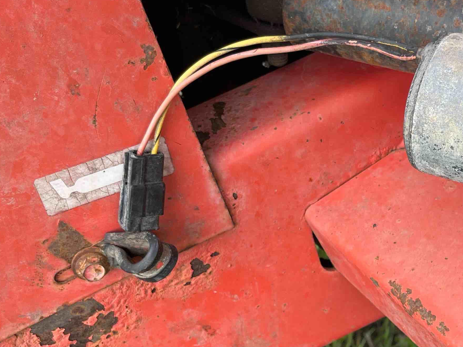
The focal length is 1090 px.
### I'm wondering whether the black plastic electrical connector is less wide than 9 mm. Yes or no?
no

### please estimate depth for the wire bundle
518 mm

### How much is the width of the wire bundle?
8 mm

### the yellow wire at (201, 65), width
3 mm

